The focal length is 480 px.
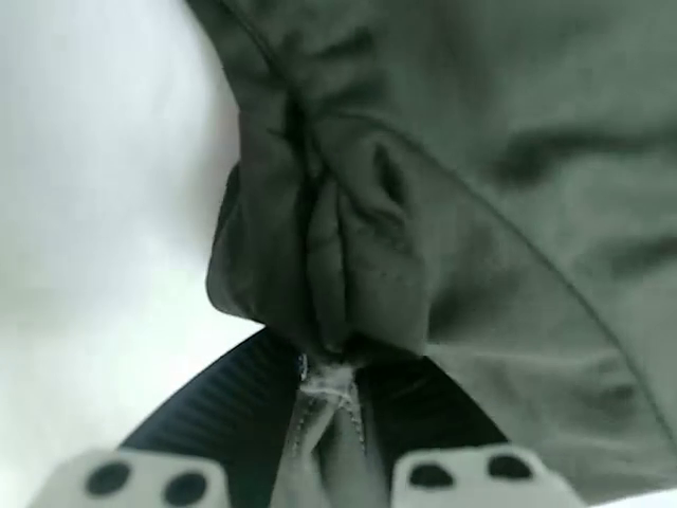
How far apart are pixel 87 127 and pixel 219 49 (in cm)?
3.5

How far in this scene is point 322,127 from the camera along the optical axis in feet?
0.362

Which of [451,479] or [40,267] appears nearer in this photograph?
[451,479]

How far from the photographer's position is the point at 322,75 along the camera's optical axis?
0.107 meters

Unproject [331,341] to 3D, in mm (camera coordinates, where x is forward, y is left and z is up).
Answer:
(118, 4, -22)

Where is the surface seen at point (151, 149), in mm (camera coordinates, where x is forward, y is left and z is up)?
(109, 45, 24)

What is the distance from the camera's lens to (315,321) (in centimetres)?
11.8

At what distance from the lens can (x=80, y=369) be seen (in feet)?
0.428

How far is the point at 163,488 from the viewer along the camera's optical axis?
0.225 ft

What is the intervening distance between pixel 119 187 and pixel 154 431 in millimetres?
58

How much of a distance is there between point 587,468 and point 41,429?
16.0 centimetres

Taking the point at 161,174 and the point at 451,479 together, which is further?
the point at 161,174

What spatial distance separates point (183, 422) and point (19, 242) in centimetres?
6.8

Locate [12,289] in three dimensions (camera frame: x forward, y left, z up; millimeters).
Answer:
(122, 86, -9)

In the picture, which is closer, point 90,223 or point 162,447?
point 162,447

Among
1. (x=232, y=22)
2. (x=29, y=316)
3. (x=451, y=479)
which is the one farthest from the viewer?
(x=29, y=316)

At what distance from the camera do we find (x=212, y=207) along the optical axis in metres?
0.114

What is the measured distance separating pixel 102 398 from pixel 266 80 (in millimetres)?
98

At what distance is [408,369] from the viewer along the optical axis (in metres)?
0.107

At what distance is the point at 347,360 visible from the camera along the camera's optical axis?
0.117 metres

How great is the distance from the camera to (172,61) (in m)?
0.102

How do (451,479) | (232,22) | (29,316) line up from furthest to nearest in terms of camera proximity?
(29,316) > (232,22) > (451,479)
